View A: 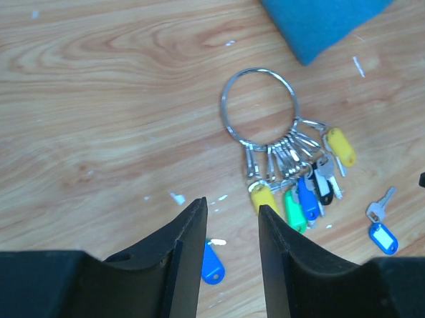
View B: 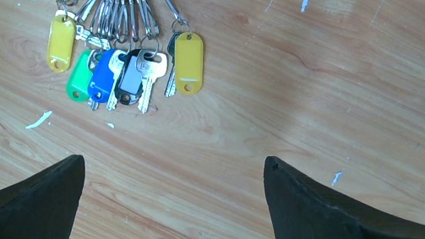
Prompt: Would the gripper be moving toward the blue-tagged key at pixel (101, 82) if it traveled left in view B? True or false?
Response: True

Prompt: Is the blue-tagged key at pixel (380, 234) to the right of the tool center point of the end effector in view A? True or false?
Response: True

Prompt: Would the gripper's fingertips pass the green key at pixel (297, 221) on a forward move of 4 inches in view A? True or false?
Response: True

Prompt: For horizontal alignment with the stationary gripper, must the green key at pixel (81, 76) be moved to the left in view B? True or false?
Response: False

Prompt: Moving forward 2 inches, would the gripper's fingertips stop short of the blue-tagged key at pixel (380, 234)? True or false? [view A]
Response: True

